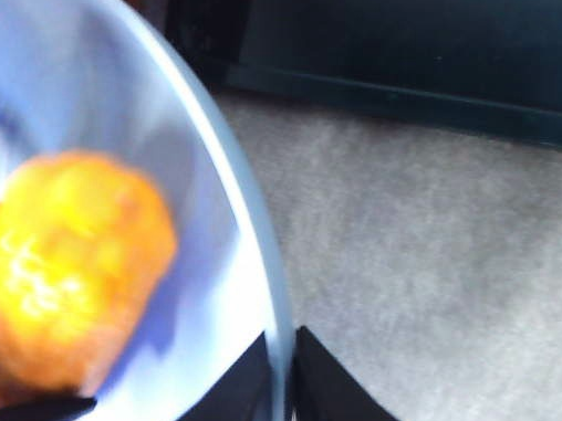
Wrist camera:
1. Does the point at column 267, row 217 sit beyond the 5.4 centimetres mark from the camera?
Yep.
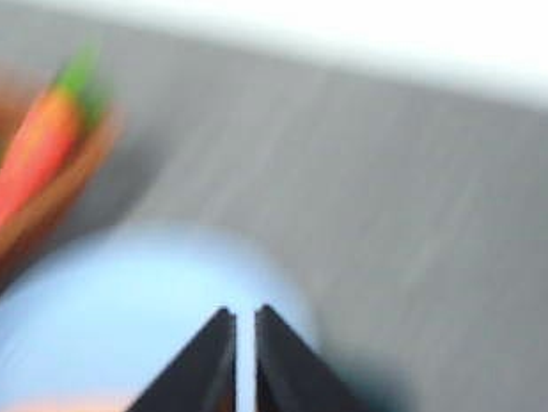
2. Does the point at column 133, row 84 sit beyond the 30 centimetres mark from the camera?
Yep.
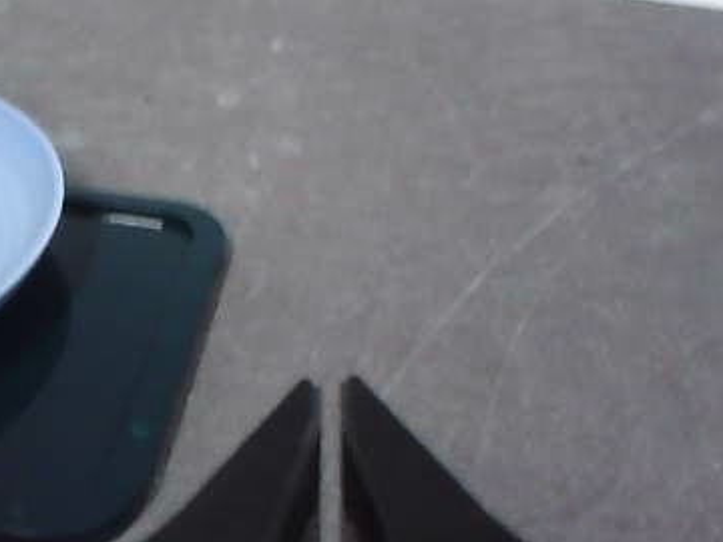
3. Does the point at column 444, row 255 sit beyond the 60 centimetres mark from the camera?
Nope.
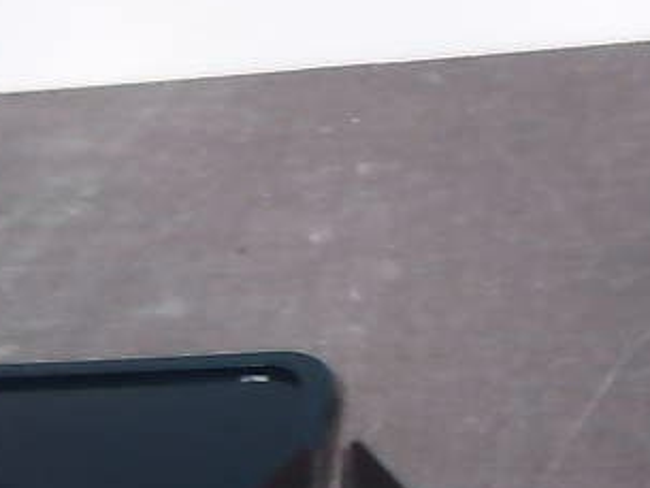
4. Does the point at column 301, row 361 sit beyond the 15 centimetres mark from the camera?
Yep.
